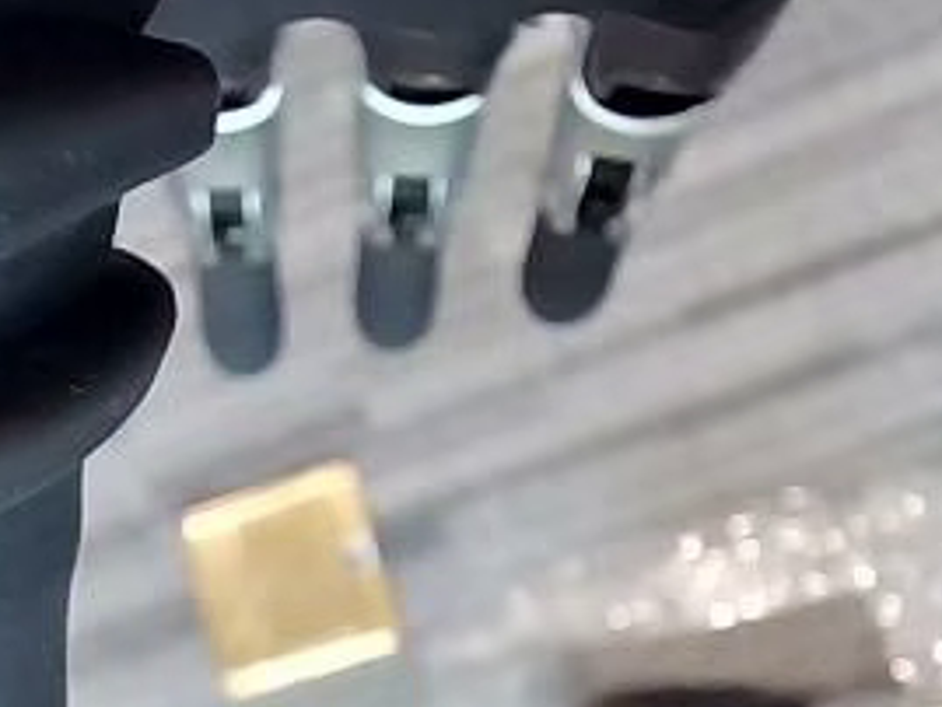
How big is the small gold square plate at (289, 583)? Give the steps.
Real size ≈ 12.0 cm
Endpoints: (259, 483), (318, 677)
Size in the image = √((318 − 259)² + (677 − 483)²) = 203 px
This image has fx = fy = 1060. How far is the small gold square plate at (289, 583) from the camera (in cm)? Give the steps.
Depth = focal length × real size / size in the image = 1060 × 12.0 / 203 = 62.7 cm
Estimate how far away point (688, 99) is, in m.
0.12
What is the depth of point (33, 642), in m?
0.07
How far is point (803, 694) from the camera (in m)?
0.58
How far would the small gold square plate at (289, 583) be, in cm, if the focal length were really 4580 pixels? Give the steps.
Depth = focal length × real size / size in the image = 4580 × 12.0 / 203 = 270.7 cm
